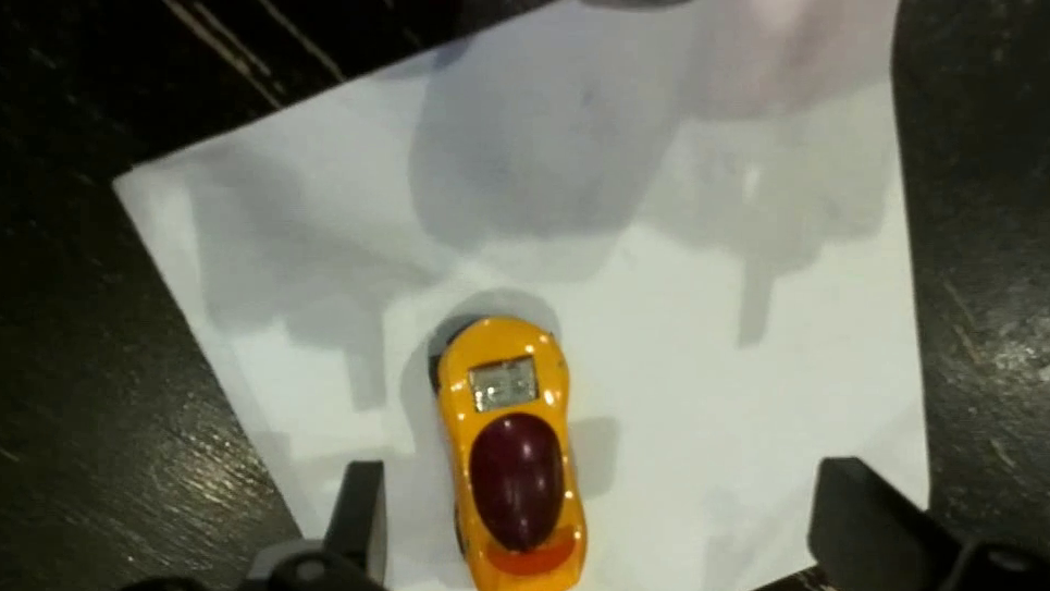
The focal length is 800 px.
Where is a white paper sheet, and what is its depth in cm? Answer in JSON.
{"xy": [729, 322], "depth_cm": 19.8}
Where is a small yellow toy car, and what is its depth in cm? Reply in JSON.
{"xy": [517, 465], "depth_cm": 18.3}
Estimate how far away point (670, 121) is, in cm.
17.6
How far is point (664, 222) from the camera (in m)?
0.18
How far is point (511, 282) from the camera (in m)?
0.18
